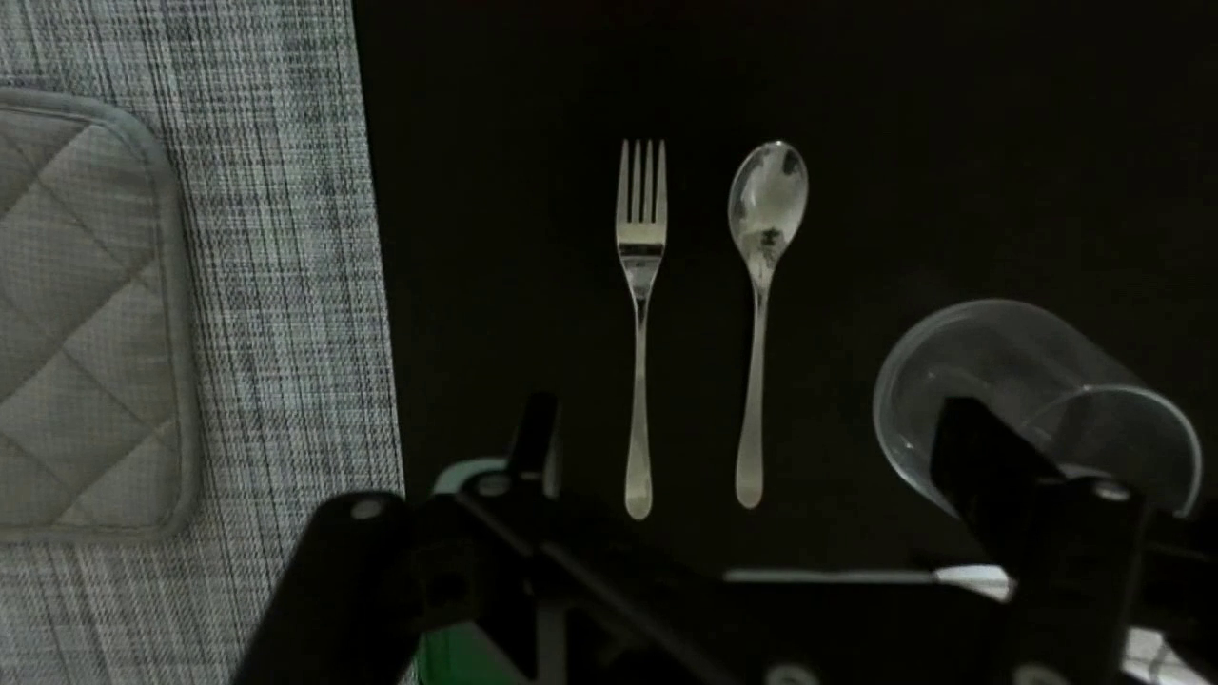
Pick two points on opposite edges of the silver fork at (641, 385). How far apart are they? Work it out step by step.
Physical size ≈ 18.1 cm
Edge pixels: (641, 144), (641, 518)
Size in pixels = 518 − 144 = 374 px
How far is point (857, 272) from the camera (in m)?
0.32
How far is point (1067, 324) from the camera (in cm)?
31.1
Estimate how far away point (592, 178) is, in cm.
30.3
